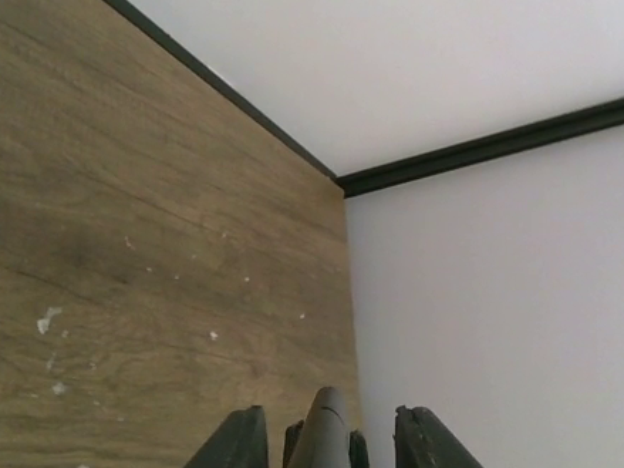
Question: Estimate the camera's range to the spot at pixel column 343, row 300. Use centimeters. Return JSON.
Answer: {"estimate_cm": 79.2}

Question: Tell me the distance from the viewpoint to the spot at pixel column 151, row 332. Use centimeters. Return JSON.
Answer: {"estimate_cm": 45.6}

Question: Say the depth of the spot at pixel column 302, row 252. Use centimeters. Return JSON.
Answer: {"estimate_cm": 71.8}

